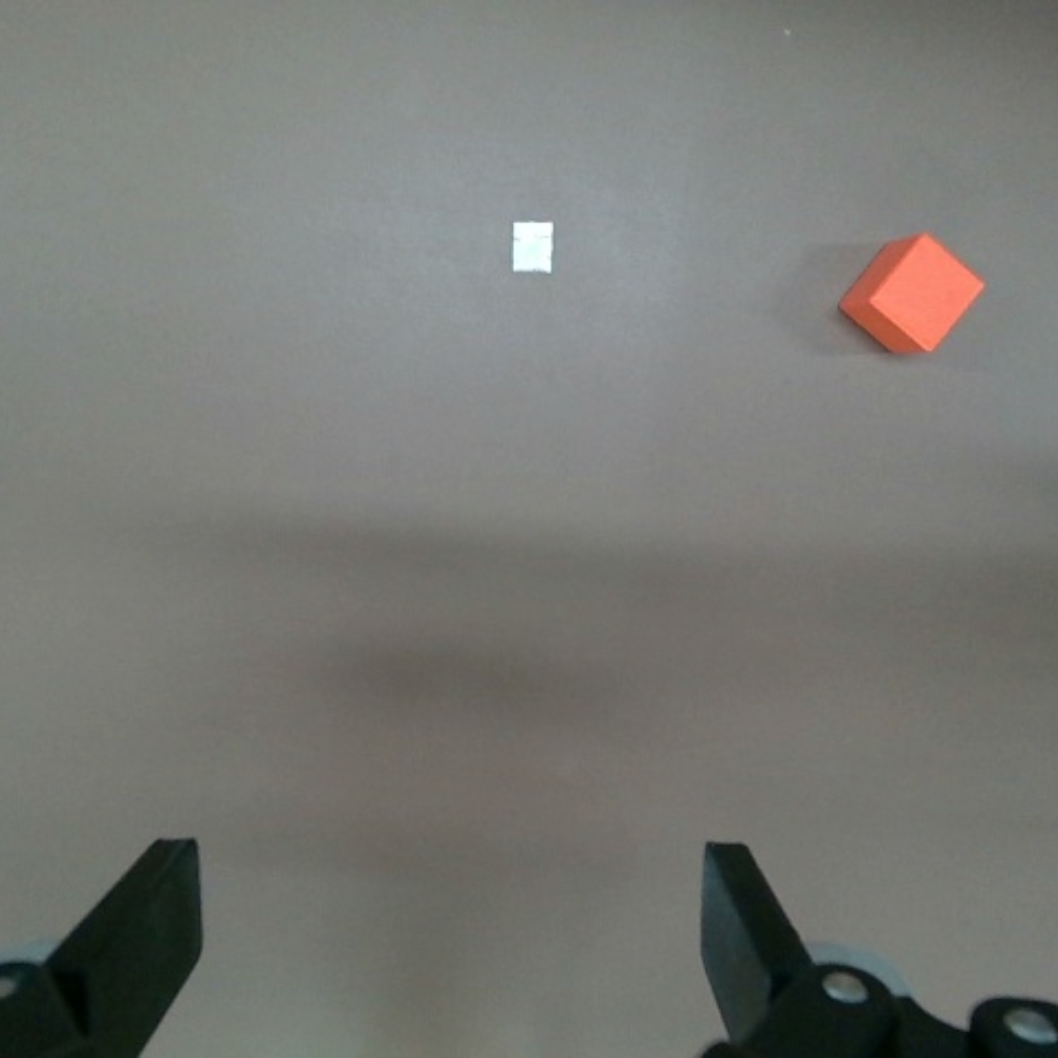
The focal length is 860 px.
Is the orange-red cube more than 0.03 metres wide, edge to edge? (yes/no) Yes
